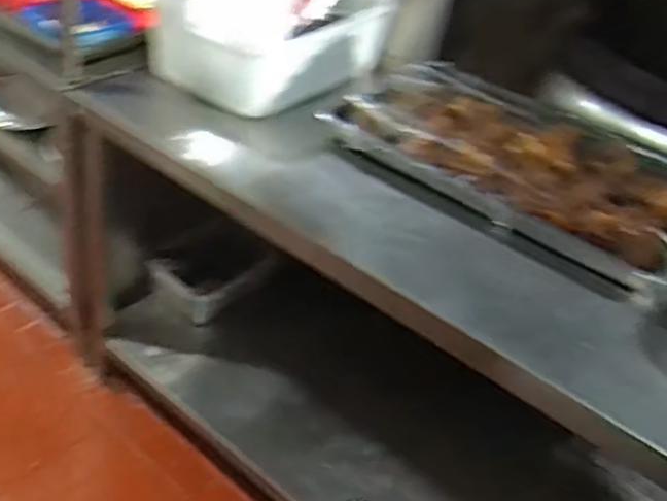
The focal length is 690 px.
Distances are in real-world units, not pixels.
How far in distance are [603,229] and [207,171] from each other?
0.61 m

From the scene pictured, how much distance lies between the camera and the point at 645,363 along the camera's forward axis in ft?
3.24

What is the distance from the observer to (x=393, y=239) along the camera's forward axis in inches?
46.13

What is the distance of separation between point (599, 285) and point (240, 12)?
832 mm

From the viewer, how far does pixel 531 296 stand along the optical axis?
3.532 ft

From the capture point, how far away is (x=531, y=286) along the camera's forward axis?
1080mm

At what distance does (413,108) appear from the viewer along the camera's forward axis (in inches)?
53.38

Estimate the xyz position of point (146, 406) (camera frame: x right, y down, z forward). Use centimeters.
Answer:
(-48.1, 40.2, 171.6)

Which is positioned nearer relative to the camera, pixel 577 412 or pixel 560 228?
pixel 577 412

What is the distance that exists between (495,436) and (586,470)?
181 millimetres

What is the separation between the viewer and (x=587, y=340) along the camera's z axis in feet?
3.39

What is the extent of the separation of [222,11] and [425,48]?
1.425 ft

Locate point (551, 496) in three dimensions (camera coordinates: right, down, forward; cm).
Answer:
(45.2, 52.7, 156.3)

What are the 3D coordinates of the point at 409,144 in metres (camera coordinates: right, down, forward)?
(0.116, -0.172, 1.209)

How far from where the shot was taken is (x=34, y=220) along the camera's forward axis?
183.5 centimetres

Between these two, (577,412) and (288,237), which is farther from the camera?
(288,237)

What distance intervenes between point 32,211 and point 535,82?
4.307 feet

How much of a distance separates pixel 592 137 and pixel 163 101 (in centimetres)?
80.2

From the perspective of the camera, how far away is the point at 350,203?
121.1 cm

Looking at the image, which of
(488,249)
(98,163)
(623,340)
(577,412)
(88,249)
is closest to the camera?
(577,412)

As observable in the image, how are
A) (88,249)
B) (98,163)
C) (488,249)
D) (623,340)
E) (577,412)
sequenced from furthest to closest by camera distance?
(88,249) > (98,163) > (488,249) > (623,340) > (577,412)

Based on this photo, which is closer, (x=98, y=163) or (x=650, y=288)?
(x=650, y=288)

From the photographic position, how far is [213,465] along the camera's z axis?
5.430 ft
